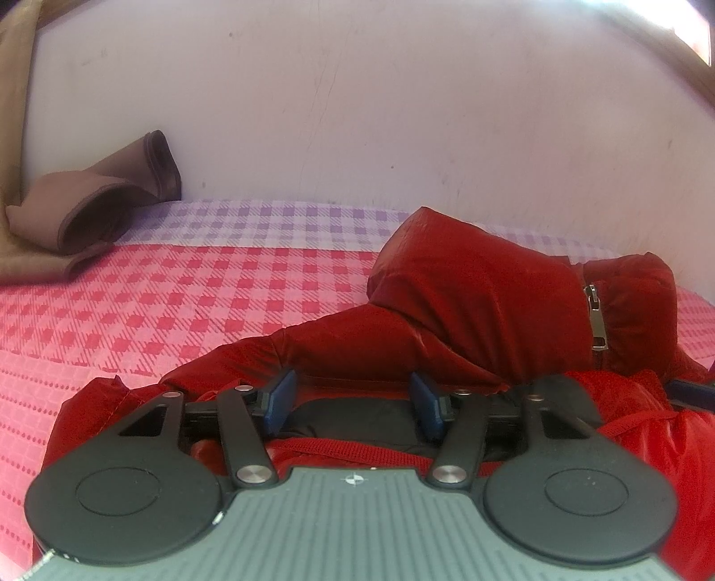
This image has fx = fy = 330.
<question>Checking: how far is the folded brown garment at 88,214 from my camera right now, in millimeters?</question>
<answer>237</answer>
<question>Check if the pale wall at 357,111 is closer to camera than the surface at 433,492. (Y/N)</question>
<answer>N.</answer>
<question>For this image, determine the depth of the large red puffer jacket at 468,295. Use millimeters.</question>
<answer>137</answer>
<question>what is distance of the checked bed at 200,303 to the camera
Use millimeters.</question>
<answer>216</answer>
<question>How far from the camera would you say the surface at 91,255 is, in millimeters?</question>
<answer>237</answer>
